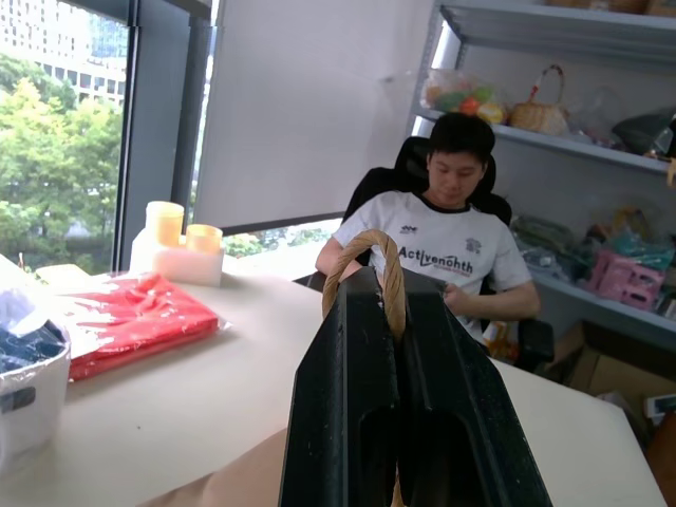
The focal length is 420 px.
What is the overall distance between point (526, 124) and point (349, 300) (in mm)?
1487

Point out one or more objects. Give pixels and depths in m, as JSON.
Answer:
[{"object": "person", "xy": [454, 227], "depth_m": 1.147}]

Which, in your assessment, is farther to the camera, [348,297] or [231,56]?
[231,56]

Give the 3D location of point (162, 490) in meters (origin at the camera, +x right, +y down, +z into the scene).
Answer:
(-0.137, 0.187, 0.321)

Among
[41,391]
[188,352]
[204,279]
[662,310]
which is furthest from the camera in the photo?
[662,310]

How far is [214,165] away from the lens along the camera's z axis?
101.5cm

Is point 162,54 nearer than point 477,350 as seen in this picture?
No

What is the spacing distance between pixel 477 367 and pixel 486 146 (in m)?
1.076

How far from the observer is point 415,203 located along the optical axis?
3.852 feet

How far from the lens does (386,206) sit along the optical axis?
1182 mm

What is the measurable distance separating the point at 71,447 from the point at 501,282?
3.482ft

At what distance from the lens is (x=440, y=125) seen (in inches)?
41.59

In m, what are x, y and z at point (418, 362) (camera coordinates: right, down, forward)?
(0.012, 0.016, 0.062)

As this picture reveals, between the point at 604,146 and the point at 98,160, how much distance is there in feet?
4.847

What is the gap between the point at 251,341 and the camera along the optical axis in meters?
0.563

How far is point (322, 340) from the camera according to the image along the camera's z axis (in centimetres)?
7.2

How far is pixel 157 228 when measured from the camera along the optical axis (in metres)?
0.645

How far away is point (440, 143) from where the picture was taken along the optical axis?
105.4 cm
